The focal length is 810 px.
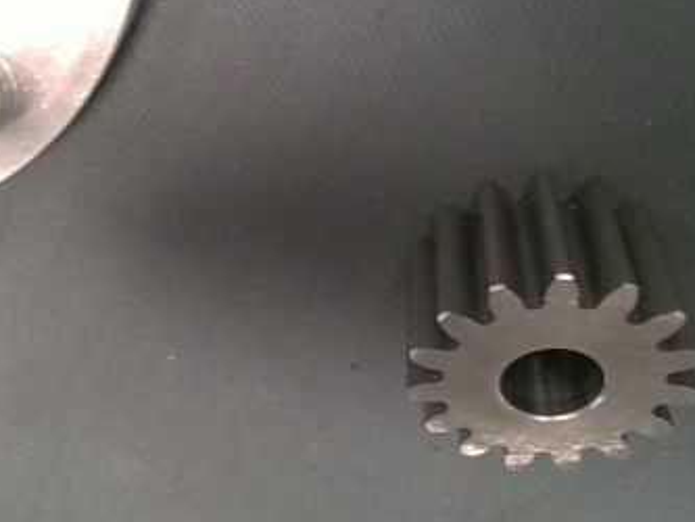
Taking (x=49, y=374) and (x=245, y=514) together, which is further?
(x=245, y=514)

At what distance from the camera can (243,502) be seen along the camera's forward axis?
0.189m

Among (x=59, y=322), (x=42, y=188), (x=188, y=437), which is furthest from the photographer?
(x=188, y=437)

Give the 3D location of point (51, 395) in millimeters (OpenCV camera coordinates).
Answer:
(-63, 29, 168)

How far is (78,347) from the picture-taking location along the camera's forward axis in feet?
0.519

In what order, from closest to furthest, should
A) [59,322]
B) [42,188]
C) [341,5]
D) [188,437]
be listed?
[341,5] < [42,188] < [59,322] < [188,437]

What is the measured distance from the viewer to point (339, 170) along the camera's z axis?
12.9cm

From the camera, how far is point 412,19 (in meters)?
0.112

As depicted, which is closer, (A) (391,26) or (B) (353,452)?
(A) (391,26)

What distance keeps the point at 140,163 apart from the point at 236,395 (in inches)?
2.24

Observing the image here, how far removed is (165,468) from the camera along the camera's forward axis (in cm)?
18.2

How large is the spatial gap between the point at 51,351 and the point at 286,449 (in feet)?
0.177

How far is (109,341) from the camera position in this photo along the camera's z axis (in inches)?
6.18

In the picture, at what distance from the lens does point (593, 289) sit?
0.377ft

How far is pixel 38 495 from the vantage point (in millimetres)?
193

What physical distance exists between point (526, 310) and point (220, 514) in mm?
110

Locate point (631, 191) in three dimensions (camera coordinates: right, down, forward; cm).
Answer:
(4.4, -1.1, 12.9)

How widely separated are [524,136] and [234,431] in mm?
90

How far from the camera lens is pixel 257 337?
15.3 centimetres

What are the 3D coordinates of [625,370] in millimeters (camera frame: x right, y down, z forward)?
(40, 16, 121)

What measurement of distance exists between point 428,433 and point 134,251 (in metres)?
0.071

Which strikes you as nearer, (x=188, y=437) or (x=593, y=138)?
(x=593, y=138)

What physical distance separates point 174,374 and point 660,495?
0.106m
